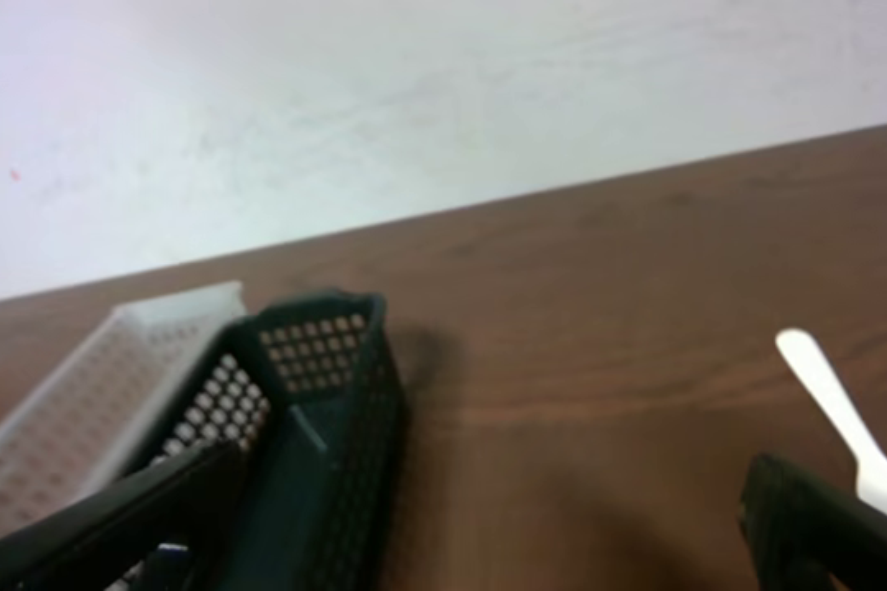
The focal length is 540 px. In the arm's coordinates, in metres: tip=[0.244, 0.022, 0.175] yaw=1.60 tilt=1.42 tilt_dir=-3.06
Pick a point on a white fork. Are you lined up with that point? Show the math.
White fork: at (886, 490)
Going straight down, the gripper lands: below the picture
Gap right in the picture ≈ 0.139 m
Gap up in the picture ≈ 0.099 m
Picture right, in the arm's axes = (cos(yaw), sin(yaw)) = (cos(1.60), sin(1.60)) = (-0.029, 1.000)
Picture up, in the arm's axes = (-sin(yaw), cos(yaw)) = (-1.000, -0.029)
Move = gap right × picture right + gap up × picture up = 0.139 × (-0.029, 1.000) + 0.099 × (-1.000, -0.029) = (-0.103, 0.136) m
Goal = tip + move = (0.244, 0.022) + (-0.103, 0.136) = (0.141, 0.158) m
Distance to move = √((-0.103)² + 0.136²) = 0.171 m
Lined up (within 0.02 m)? 0.171 ≥ 0.02, so no
